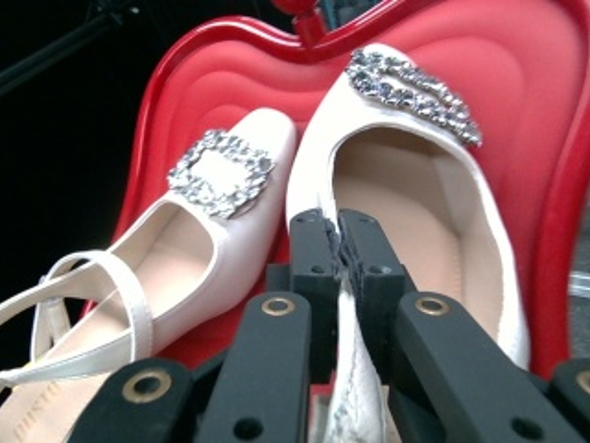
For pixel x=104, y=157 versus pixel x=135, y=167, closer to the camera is pixel x=135, y=167.
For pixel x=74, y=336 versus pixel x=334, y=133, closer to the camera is pixel x=334, y=133.
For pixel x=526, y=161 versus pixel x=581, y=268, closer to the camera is pixel x=526, y=161.
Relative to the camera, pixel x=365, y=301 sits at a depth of 3 inches.
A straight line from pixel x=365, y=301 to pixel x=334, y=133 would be 3 inches long.
